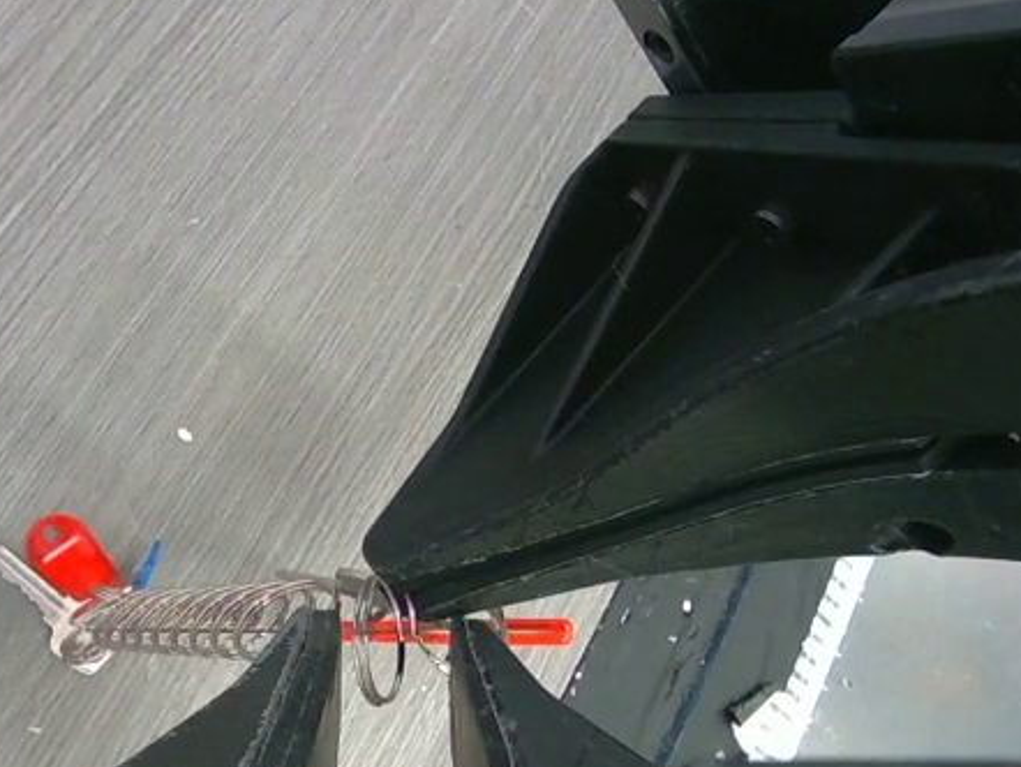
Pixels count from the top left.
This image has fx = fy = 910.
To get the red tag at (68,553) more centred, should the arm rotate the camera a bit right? no
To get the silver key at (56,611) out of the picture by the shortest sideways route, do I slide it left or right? left
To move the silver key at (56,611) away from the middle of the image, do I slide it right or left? left
